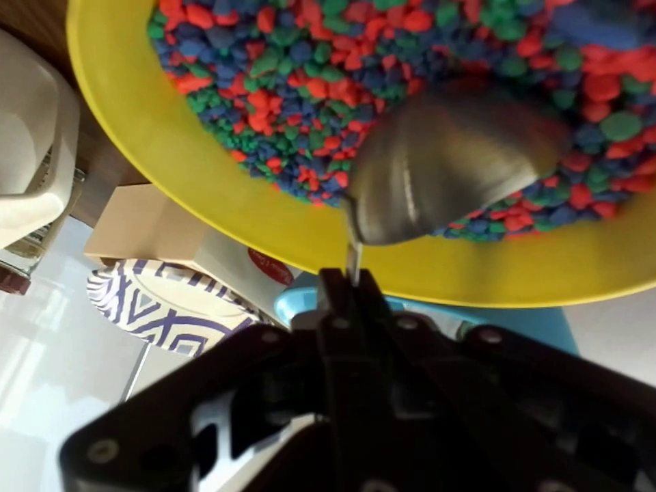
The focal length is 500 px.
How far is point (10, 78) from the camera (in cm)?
25.4
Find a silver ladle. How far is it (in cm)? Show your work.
Position in the image: (447, 150)
Edge pixels: (401, 103), (466, 215)
Apparent size = sqrt((466 - 401)**2 + (215 - 103)**2) = 129 px
Actual size ~ 3.4 cm
Distance from the camera = focal length * actual size / apparent size = 500 * 3.4 / 129 = 13.2 cm
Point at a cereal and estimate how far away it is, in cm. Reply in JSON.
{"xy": [278, 102], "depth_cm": 17.8}
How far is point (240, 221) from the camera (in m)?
0.22
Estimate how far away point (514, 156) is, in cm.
12.6
